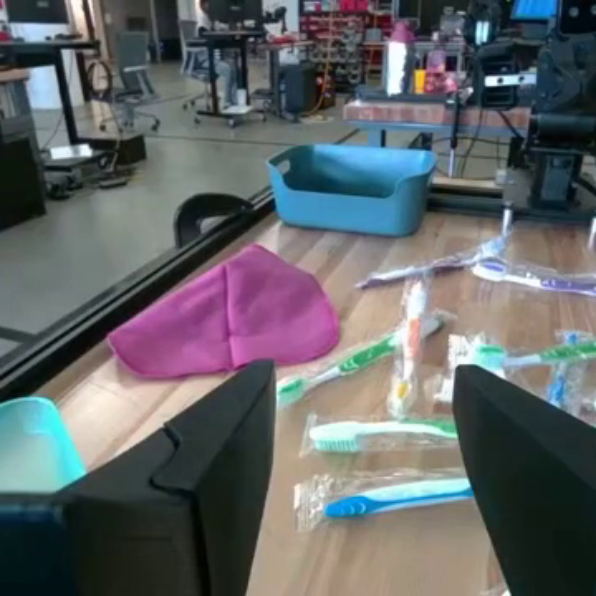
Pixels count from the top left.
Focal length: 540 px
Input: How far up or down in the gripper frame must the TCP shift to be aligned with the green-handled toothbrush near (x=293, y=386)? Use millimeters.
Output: down 130 millimeters
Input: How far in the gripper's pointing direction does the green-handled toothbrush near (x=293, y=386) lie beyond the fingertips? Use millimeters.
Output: approx. 243 millimeters
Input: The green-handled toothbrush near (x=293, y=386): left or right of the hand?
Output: left
